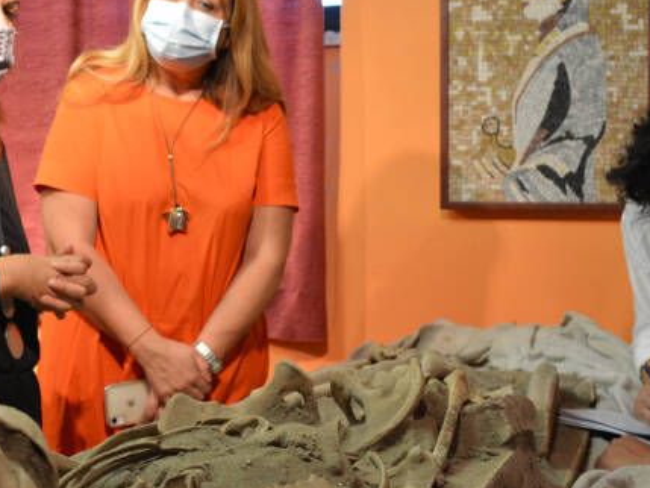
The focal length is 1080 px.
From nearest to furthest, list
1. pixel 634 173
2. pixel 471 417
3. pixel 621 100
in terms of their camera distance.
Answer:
pixel 471 417
pixel 634 173
pixel 621 100

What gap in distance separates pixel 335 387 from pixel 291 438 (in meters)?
0.46

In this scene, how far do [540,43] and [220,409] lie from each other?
2276 millimetres

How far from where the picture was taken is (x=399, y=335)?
3.86 meters

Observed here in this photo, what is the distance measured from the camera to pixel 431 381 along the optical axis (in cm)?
194

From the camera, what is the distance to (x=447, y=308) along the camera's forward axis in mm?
3829

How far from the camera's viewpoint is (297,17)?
3980 millimetres

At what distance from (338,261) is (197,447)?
2566 mm

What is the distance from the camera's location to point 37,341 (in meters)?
2.34

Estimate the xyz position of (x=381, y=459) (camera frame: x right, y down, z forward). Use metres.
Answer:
(0.08, 0.31, 1.59)

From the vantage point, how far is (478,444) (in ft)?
5.88

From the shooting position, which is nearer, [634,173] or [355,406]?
[355,406]

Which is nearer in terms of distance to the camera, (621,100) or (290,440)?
(290,440)

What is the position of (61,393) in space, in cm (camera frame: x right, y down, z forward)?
(-67, 38, 272)

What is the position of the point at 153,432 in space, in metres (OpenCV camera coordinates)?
(-0.26, 0.29, 1.65)

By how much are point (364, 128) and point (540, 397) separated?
1811mm

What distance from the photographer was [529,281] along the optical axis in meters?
3.77

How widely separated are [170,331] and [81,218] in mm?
363

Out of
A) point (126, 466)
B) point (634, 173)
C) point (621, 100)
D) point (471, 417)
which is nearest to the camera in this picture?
point (126, 466)

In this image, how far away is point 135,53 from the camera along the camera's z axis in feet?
9.21

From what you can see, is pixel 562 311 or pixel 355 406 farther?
pixel 562 311

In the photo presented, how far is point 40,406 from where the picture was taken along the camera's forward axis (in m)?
2.38

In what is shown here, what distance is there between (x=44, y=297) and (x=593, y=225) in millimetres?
2107
